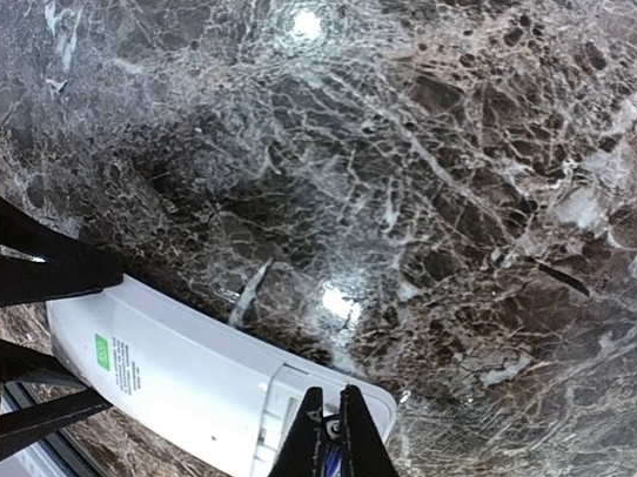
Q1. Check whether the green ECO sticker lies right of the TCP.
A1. No.

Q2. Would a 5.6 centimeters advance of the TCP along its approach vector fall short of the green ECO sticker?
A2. No.

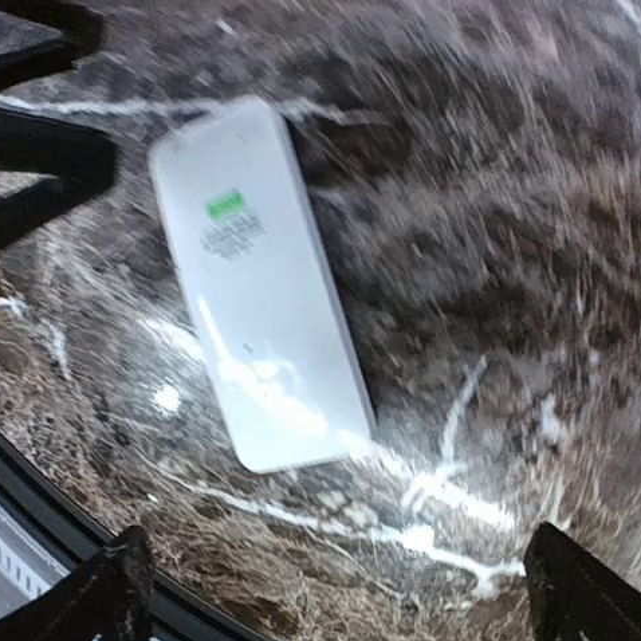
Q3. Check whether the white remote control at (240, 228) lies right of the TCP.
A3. No.

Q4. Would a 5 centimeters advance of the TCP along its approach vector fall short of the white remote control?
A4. Yes.

